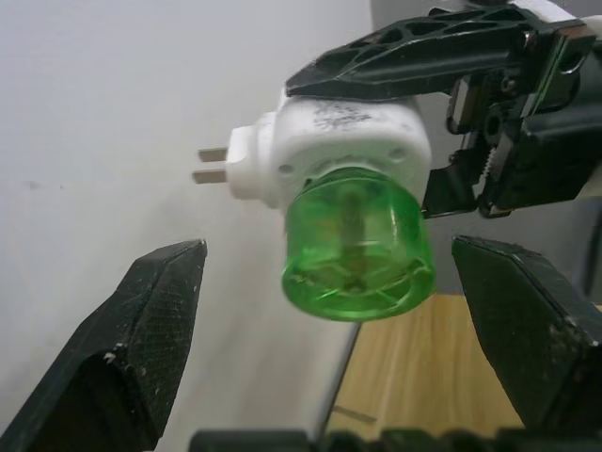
> From the camera's point of view, which is nearer: the point at x=295, y=399 or the mosquito repellent heater seen at x=329, y=141?
the mosquito repellent heater seen at x=329, y=141
> Work out which of the point at x=419, y=259 and the point at x=118, y=192 is closer to the camera.
the point at x=419, y=259
> The point at x=531, y=283 is how far from the camera?
7.0 cm
